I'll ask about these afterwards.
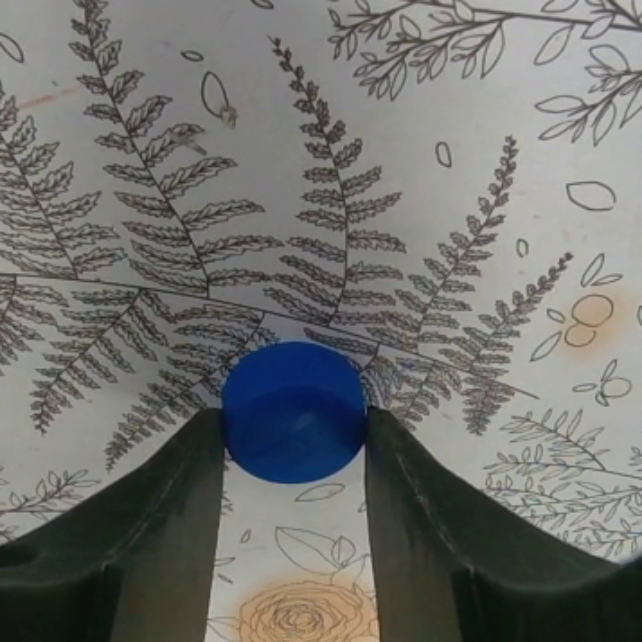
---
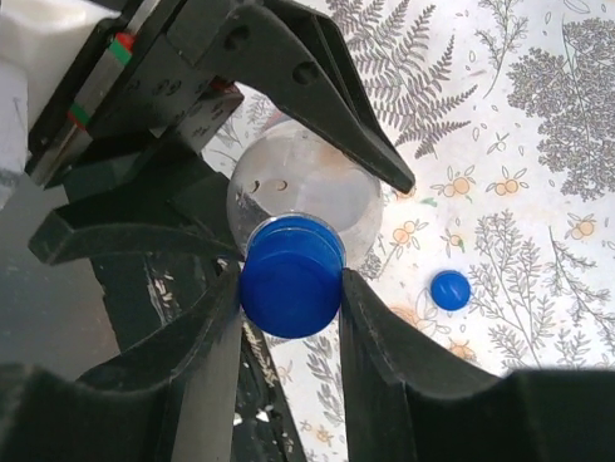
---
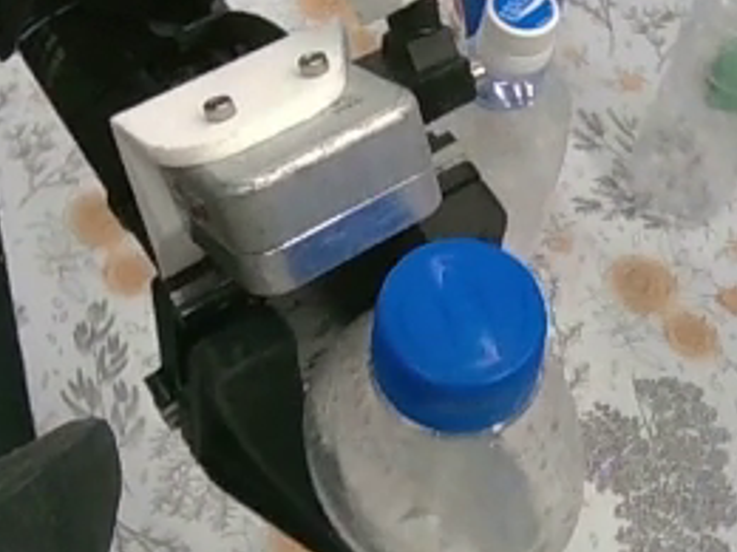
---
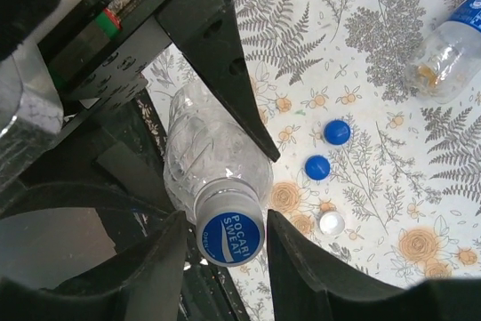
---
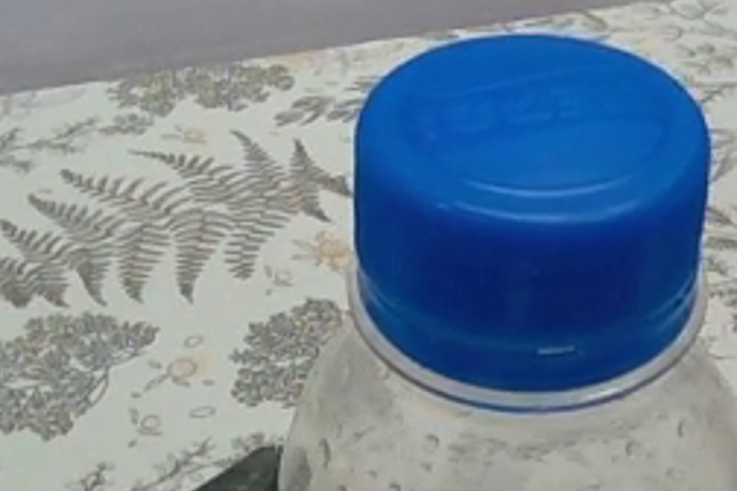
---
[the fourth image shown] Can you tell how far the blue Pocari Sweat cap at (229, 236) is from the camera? 14.8cm.
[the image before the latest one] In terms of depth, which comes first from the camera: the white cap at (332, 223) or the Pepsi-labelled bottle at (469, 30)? The Pepsi-labelled bottle.
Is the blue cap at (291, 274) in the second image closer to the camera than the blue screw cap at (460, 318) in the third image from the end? Yes.
